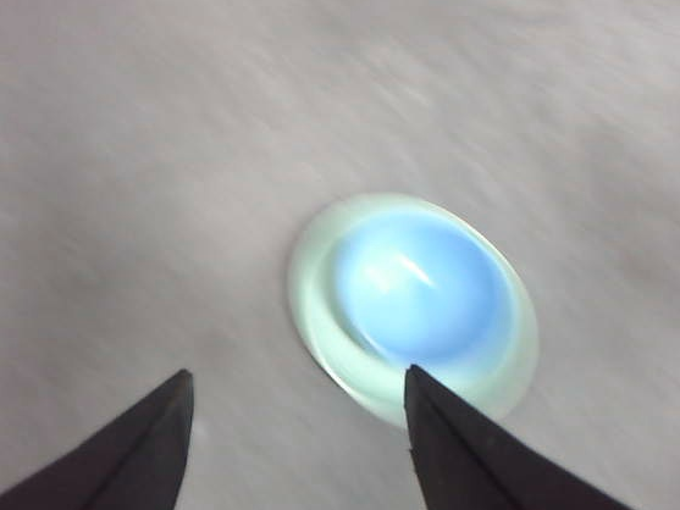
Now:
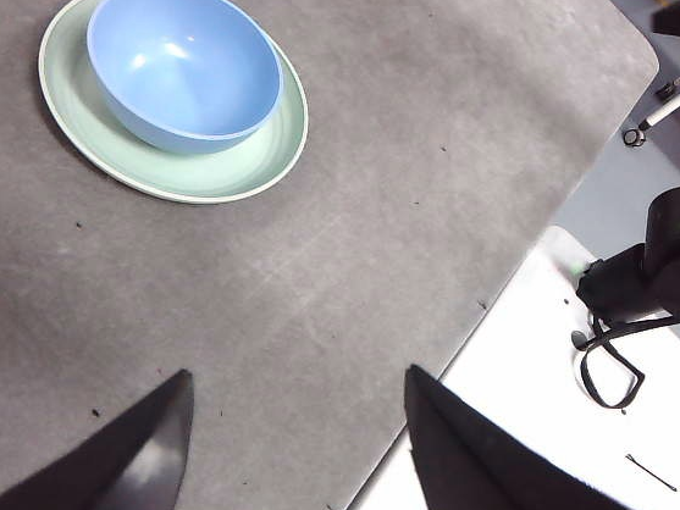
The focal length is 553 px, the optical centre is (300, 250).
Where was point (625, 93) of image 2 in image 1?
out of view
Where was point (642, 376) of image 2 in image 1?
out of view
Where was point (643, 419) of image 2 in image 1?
out of view
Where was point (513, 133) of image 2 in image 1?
out of view
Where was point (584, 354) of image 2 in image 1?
out of view
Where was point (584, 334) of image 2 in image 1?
out of view
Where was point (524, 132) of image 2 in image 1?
out of view
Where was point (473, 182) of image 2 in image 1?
out of view
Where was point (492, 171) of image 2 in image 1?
out of view
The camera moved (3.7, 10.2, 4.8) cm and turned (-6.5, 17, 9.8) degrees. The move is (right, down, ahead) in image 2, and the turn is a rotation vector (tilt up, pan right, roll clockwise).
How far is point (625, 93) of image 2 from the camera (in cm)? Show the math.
Same point in image 1: out of view, so can't triangulate
Depth ≈ 72.5 cm
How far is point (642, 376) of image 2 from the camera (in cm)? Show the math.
Same point in image 1: out of view, so can't triangulate
Depth ≈ 51.2 cm
